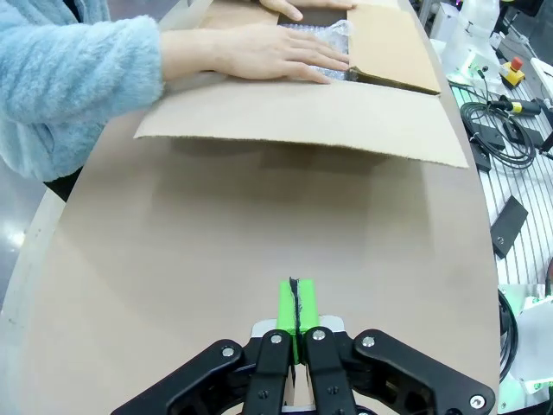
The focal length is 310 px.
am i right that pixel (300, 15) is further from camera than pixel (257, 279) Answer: yep
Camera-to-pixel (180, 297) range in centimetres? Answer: 32.5
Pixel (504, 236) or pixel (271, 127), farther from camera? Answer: pixel (504, 236)
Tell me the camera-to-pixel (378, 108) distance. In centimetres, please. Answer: 31.2
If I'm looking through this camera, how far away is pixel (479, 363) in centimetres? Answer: 28.1
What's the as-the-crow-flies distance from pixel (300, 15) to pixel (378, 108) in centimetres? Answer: 26.9
